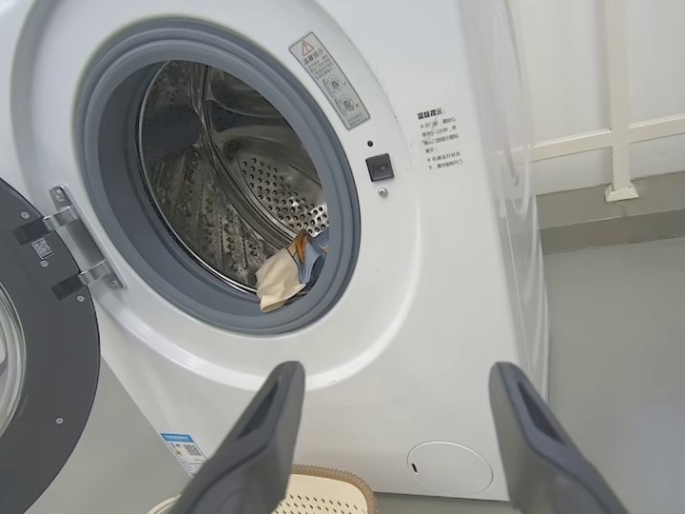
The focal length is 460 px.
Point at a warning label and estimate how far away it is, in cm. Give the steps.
Location: (308, 49)
Endpoints: (301, 40), (361, 123)
Apparent span = √((361 - 301)² + (123 - 40)²) = 102 px
Actual span ≈ 7.7 cm
Distance from the camera = focal length × actual span / apparent span = 460 × 7.7 / 102 = 34.7 cm
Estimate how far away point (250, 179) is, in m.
0.741
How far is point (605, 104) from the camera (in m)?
1.000
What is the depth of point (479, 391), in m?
0.470
